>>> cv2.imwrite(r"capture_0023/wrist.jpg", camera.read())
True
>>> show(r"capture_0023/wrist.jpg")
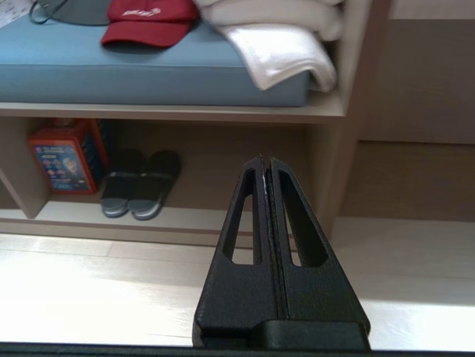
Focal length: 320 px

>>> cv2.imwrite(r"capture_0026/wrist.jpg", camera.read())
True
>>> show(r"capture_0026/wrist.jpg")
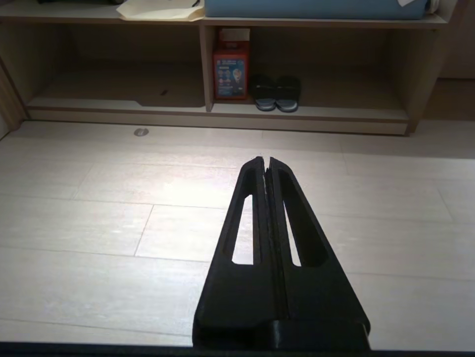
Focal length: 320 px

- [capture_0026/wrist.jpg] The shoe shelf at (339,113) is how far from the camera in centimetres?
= 129.1
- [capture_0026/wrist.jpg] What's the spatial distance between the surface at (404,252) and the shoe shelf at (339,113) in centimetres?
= 62.0
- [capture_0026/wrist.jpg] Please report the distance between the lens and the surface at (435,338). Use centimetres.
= 71.5
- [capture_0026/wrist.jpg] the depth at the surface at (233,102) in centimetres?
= 135.3
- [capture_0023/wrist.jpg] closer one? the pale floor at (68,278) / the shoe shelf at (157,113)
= shoe shelf
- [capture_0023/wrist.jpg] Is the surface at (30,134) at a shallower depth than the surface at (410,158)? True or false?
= True.
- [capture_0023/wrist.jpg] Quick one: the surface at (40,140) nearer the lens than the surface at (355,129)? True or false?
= False.
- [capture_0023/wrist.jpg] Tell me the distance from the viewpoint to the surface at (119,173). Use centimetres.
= 97.6
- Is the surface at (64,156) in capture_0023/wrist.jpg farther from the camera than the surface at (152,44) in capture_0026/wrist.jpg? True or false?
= False.
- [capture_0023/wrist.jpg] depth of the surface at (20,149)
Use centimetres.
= 83.4
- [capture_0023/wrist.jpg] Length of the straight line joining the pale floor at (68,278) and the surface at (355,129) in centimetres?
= 79.6
